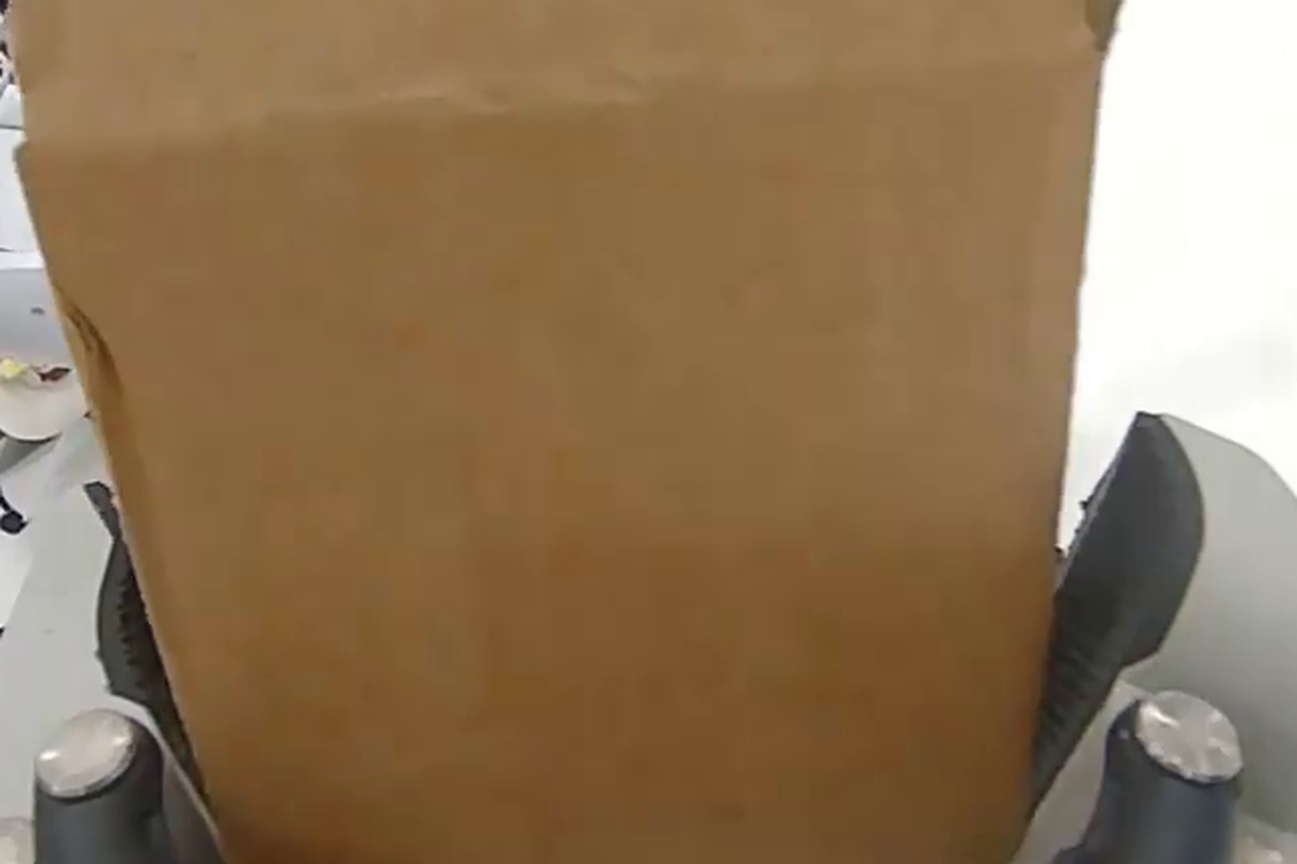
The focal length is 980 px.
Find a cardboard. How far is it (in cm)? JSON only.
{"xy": [560, 53], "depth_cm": 7.1}
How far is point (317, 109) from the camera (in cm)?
7.1
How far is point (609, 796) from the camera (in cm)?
9.0
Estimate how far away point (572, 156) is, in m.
0.073
